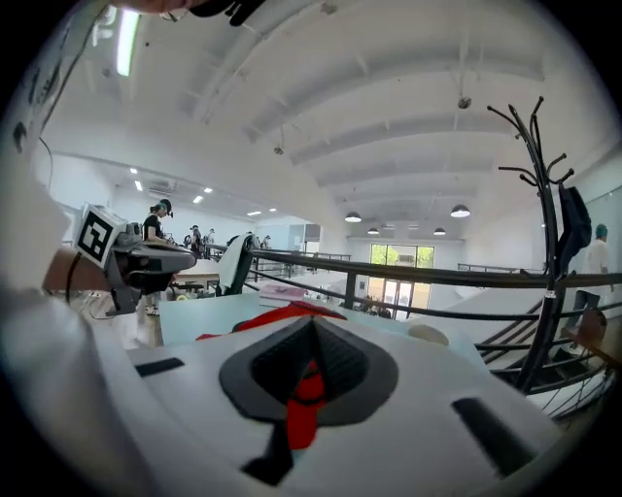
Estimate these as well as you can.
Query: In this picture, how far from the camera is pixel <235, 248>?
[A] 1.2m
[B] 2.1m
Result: [A] 1.2m
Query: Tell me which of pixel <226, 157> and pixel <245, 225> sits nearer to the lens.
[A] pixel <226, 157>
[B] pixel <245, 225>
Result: [A] pixel <226, 157>
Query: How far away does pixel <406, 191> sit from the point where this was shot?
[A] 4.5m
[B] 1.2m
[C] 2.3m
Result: [A] 4.5m
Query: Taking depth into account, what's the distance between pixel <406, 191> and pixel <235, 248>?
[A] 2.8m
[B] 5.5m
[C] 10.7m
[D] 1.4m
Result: [B] 5.5m
